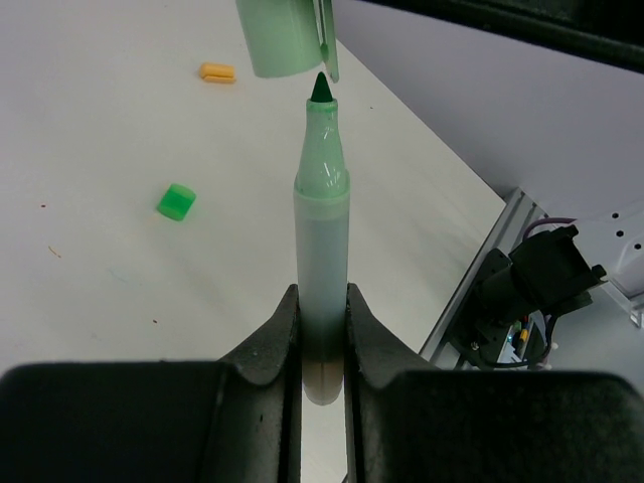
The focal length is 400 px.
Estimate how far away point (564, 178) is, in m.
0.679
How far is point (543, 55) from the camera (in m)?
0.603
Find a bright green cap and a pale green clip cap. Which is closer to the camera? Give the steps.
Bright green cap: pixel (177, 200), depth ≈ 37.9 cm
Pale green clip cap: pixel (285, 44), depth ≈ 7.5 cm
Depths: 7.5 < 37.9
Closer to the camera: pale green clip cap
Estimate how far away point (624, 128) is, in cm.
59.5
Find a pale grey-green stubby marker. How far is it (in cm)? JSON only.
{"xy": [323, 183], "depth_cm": 9.3}
